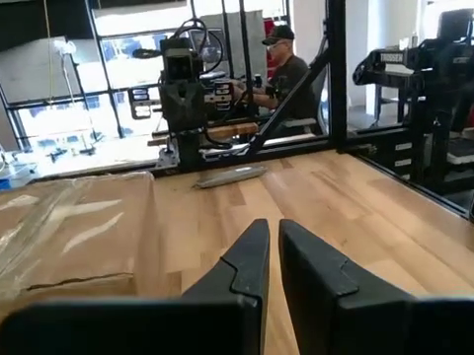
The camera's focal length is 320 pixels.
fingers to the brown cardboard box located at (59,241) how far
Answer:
approximately 28.2 centimeters
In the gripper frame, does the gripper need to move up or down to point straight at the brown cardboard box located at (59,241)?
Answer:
down
